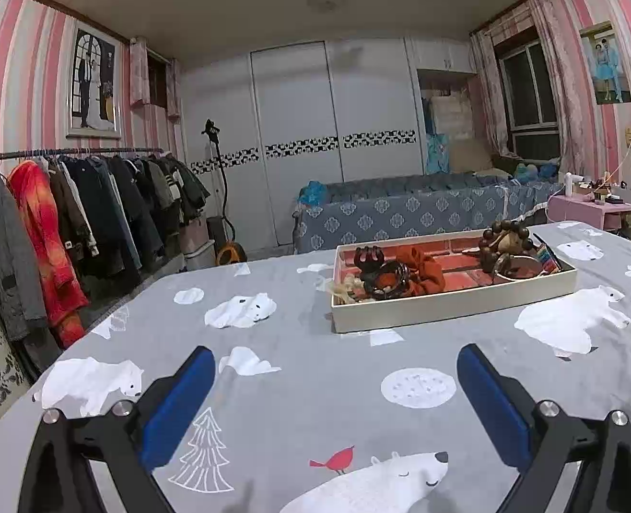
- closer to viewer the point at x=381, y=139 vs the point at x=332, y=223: The point at x=332, y=223
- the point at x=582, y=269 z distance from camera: 31.4 centimeters
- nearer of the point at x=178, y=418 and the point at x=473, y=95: The point at x=178, y=418
